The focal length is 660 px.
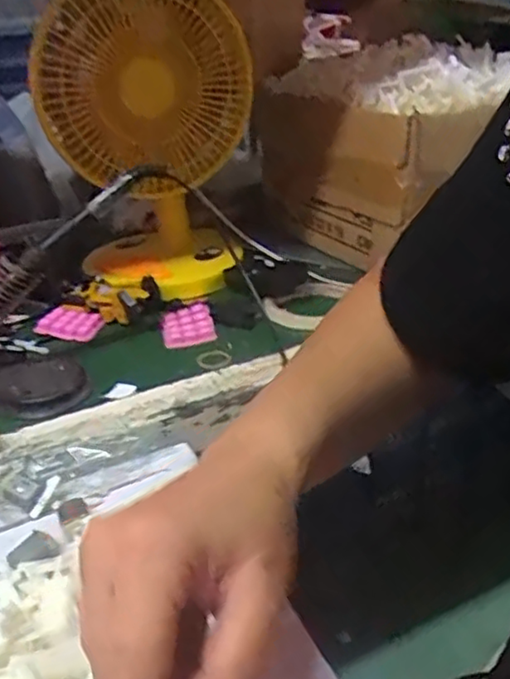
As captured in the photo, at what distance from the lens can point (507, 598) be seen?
42.81 inches

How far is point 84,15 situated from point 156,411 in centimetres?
38.0

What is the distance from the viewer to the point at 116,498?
1.526 feet

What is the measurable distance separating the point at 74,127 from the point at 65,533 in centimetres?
40.5

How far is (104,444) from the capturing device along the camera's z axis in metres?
0.499

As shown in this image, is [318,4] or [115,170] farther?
[318,4]

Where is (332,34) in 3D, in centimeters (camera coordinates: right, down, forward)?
(23.7, -93.0, 205.4)

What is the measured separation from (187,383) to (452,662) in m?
0.780

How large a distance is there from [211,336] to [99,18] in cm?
32.4

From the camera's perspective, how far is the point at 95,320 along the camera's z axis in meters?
0.697

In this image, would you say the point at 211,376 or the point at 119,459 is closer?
the point at 119,459

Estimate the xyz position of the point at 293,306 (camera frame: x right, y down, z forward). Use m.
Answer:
(0.040, -0.034, 0.707)

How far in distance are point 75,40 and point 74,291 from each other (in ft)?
0.834

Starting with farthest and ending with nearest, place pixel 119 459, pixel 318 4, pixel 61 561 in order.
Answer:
pixel 318 4, pixel 119 459, pixel 61 561

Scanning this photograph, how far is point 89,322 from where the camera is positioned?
694 mm

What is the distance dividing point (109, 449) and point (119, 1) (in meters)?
0.445

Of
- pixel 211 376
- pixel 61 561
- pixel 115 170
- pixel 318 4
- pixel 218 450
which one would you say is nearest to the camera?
pixel 218 450

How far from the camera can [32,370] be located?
0.601 m

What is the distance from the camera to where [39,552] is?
0.404 m

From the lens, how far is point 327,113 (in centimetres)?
77.2

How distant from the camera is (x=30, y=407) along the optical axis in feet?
1.794

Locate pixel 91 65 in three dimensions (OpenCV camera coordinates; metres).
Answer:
(-0.168, -0.281, 0.689)

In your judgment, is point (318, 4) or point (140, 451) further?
point (318, 4)
